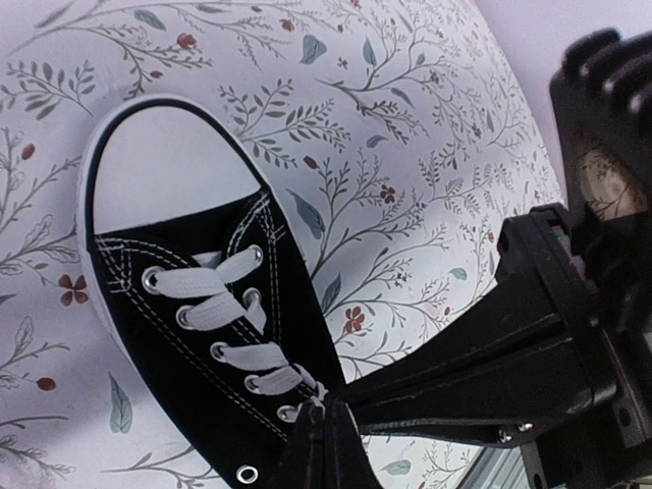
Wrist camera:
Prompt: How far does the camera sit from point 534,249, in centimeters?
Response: About 9.8 centimeters

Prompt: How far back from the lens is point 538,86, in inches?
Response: About 18.9 inches

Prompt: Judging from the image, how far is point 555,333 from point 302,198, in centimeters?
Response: About 14.3 centimeters

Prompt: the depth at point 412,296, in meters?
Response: About 0.228 meters

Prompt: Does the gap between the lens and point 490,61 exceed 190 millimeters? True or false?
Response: True

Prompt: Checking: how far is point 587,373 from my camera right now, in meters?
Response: About 0.068 meters

